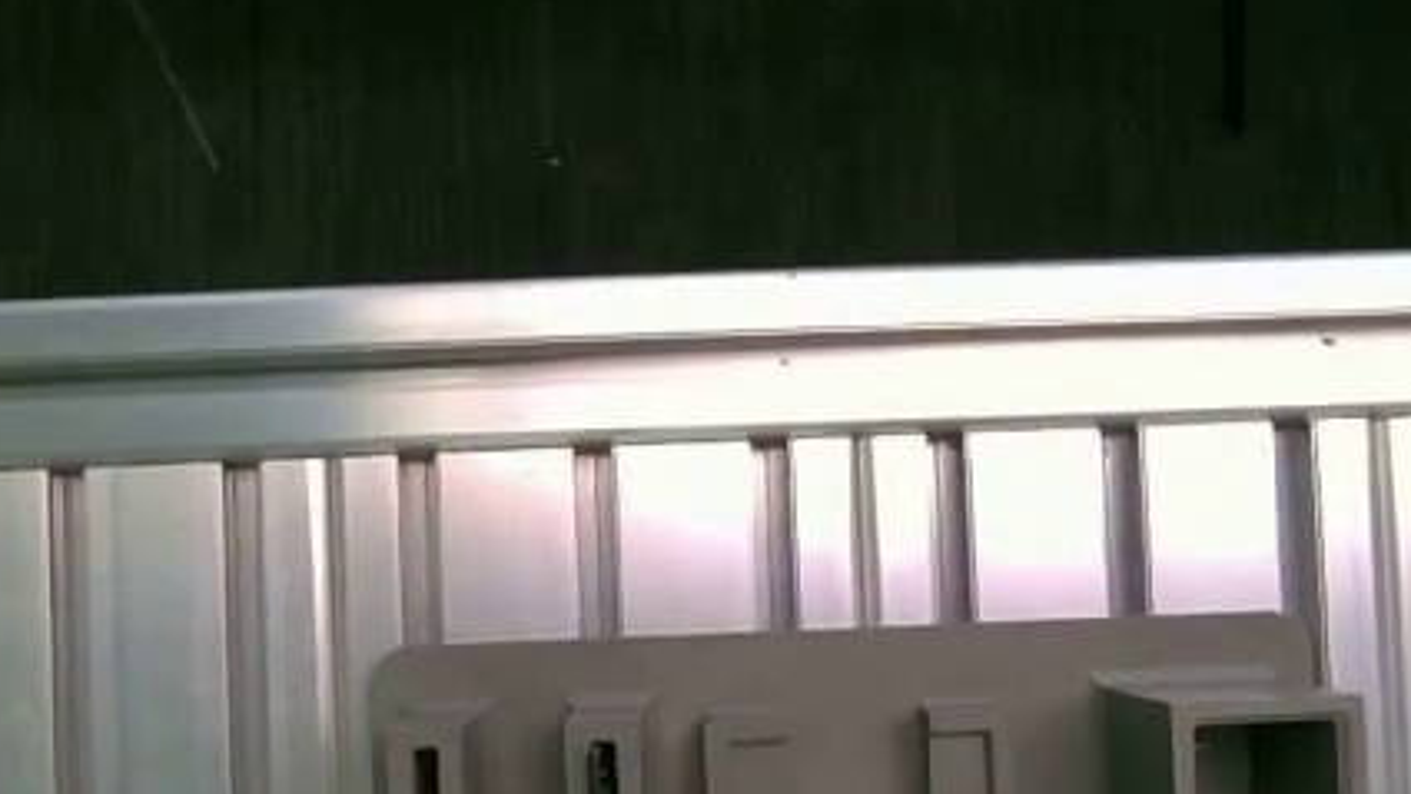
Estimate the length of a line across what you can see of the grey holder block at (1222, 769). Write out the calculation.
Physical size ≈ 4.8 cm
Opposite edges: (1111, 776), (1363, 762)
Size in the image = √((1363 - 1111)² + (776 - 762)²) = 252 px
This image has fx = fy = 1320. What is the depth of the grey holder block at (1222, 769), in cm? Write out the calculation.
Distance from the camera = focal length × physical size / size in the image = 1320 × 4.8 / 252 = 25.1 cm
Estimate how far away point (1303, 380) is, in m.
0.300
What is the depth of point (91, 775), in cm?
29.3
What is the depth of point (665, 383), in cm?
29.8
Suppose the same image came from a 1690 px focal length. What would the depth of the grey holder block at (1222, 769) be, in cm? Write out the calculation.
Distance from the camera = focal length × physical size / size in the image = 1690 × 4.8 / 252 = 32.2 cm
